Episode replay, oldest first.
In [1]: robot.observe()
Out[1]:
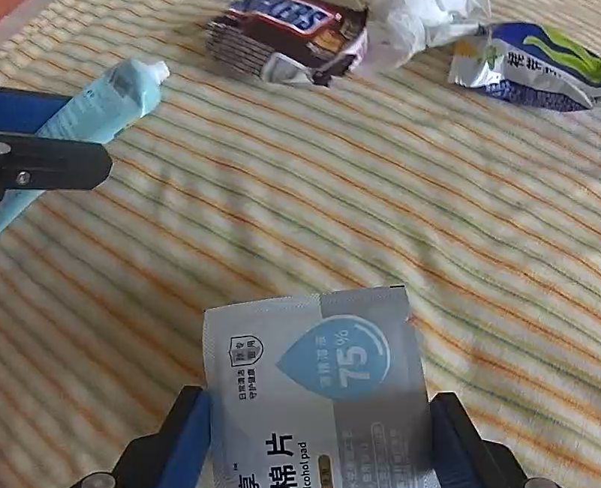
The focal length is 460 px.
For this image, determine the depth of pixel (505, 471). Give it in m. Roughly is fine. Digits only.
0.08
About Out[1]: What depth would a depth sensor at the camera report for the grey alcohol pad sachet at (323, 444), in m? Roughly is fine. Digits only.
0.11
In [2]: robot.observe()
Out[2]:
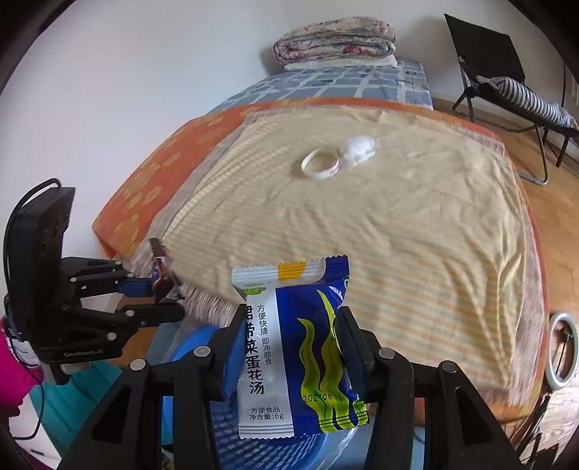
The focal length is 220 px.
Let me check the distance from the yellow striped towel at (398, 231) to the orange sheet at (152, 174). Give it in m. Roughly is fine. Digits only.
0.69
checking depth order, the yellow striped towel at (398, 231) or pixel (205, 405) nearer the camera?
pixel (205, 405)
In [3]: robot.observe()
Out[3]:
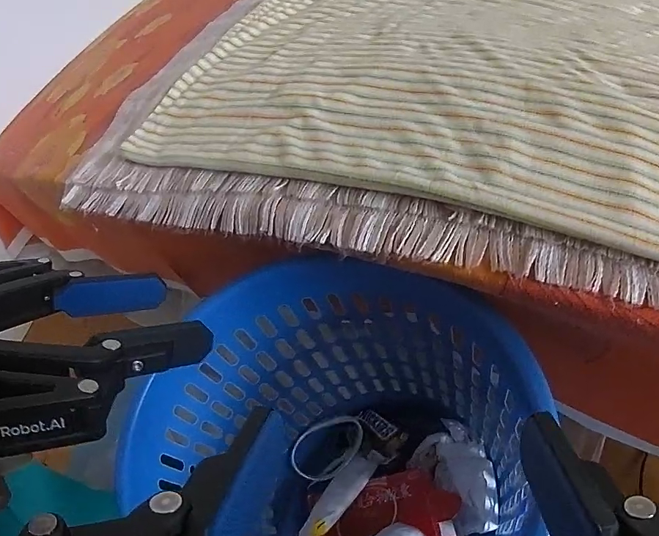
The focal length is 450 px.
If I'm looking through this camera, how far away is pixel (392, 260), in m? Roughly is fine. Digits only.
0.20
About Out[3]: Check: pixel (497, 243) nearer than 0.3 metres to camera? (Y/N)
Y
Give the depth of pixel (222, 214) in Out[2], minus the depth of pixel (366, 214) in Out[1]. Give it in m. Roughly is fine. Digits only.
0.16
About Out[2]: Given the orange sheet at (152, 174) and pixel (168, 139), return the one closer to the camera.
orange sheet at (152, 174)
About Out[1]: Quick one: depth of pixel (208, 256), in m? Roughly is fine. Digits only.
0.16
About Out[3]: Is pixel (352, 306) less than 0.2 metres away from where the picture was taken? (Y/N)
N
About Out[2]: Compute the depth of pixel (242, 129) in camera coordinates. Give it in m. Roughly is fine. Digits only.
0.50
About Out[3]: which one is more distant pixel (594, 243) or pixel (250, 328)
pixel (250, 328)
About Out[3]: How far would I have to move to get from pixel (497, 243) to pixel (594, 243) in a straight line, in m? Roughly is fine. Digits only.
0.04
